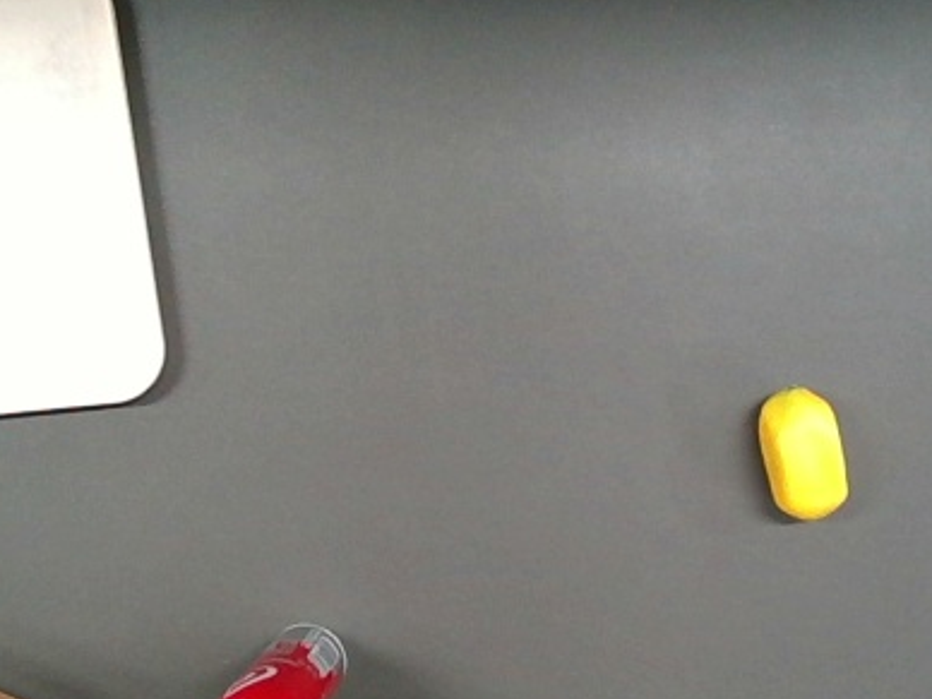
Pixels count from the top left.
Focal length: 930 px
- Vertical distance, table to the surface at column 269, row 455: 0.0cm
